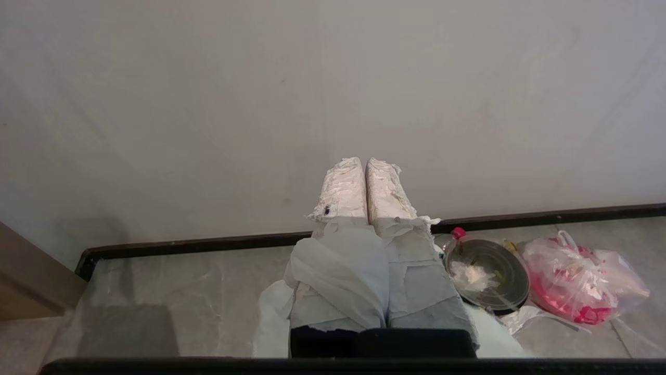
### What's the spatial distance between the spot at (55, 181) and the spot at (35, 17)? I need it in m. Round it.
0.36 m

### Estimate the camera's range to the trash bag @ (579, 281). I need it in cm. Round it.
Close to 68 cm.

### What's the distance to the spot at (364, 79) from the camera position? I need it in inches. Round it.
Looks like 21 in.

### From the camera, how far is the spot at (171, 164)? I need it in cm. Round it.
The spot at (171, 164) sits about 66 cm away.

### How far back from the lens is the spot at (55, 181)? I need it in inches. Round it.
I'd say 27 in.

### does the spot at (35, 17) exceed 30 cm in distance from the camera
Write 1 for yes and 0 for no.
1

